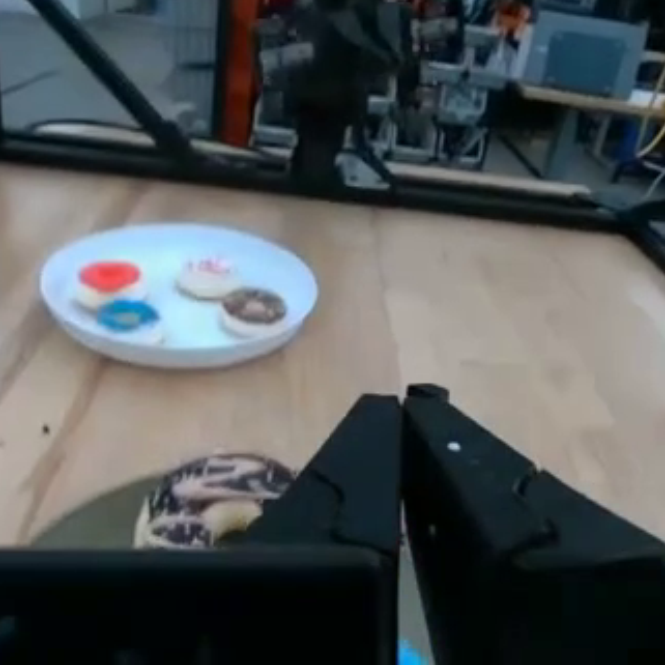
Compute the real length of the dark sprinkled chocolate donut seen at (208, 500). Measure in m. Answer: Somewhere around 0.065 meters.
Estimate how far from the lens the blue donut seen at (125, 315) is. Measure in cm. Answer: The blue donut seen at (125, 315) sits about 43.6 centimeters away.
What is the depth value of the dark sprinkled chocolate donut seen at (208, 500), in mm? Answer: The depth is 280 millimeters.
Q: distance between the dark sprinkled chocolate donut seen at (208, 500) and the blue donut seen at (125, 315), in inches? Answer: Estimated: 7.5 inches.
